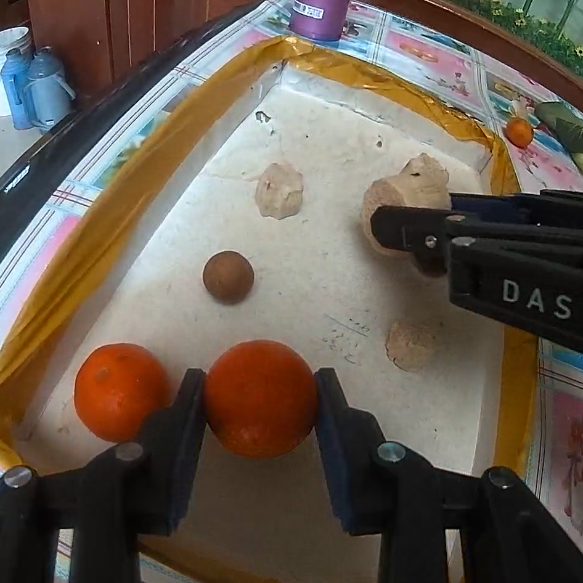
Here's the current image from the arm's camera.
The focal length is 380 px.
Query: Which is narrower in reality: the brown fruit seen at <227, 275> or the orange seen at <262, 397>?
1) the orange 2) the brown fruit
Result: 2
Query: quick depth q: does the orange seen at <262, 397> need to go farther from the cam or closer to the cam to get to the brown fruit seen at <227, 275>?
1) closer 2) farther
Result: 2
Query: The orange seen at <262, 397> remains still. In the picture, must the brown fruit seen at <227, 275> travel down or up to get to it?
1) up 2) down
Result: 2
